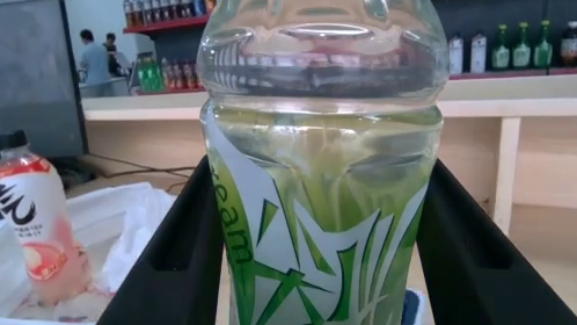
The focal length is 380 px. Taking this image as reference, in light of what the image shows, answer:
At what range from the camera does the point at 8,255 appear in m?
0.474

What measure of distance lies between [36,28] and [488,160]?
0.763 meters

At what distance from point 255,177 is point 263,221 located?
0.011m

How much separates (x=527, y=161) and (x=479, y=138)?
0.066 m

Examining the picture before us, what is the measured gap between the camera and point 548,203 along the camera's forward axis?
50.1 centimetres

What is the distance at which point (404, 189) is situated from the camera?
9.0 cm

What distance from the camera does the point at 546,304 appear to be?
71 millimetres

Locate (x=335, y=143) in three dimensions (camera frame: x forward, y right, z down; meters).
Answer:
(0.081, 0.010, -0.004)

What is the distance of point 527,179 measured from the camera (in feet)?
1.636

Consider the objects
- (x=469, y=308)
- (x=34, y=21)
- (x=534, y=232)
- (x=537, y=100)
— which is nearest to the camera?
(x=469, y=308)

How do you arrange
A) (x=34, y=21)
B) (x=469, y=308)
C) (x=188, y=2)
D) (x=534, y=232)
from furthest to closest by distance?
(x=188, y=2) > (x=34, y=21) > (x=534, y=232) > (x=469, y=308)

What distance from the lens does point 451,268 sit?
0.283 ft

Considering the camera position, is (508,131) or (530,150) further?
(530,150)

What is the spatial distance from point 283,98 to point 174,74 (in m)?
2.233

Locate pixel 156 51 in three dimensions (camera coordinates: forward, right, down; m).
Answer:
(2.339, -0.809, -0.679)

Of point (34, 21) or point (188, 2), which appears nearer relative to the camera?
point (34, 21)

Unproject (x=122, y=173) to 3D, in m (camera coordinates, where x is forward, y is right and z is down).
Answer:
(0.833, -0.367, 0.025)

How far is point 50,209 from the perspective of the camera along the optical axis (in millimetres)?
417

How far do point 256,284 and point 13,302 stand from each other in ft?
1.621

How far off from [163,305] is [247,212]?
2.7cm

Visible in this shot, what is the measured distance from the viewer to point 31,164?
0.404m

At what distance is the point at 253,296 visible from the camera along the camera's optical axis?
0.096 m

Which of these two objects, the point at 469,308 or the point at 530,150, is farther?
the point at 530,150
